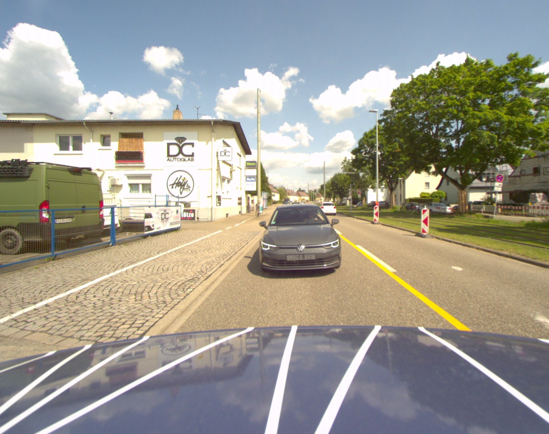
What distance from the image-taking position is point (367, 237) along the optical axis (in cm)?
1066

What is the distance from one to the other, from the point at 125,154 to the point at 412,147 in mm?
23943

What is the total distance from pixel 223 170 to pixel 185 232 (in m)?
8.18

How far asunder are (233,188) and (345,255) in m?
17.4

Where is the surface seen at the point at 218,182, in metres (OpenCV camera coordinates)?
(-4.05, -2.61, 18.63)

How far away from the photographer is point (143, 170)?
61.1 feet

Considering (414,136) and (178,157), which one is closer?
(178,157)

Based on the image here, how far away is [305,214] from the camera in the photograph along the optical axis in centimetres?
638

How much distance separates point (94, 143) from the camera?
18.8 m

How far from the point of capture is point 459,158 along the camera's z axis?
63.7 ft

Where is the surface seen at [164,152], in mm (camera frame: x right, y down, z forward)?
(-7839, -4705, 18344)

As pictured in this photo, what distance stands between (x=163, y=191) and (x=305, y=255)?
16.5 metres

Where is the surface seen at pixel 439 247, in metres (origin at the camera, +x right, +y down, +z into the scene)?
(5.75, 1.06, 8.18)

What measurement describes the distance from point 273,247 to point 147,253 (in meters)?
5.02

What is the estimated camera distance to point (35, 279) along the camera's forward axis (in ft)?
18.5

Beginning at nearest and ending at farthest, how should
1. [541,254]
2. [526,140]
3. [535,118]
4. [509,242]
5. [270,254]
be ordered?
[270,254] → [541,254] → [509,242] → [535,118] → [526,140]

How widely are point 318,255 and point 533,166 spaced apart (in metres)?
38.9

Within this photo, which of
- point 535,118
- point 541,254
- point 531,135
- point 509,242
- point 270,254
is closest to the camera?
point 270,254

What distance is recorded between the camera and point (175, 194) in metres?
18.5

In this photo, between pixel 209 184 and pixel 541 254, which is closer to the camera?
pixel 541 254

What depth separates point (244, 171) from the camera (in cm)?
2786

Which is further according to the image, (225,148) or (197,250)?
(225,148)

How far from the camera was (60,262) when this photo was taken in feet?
23.3
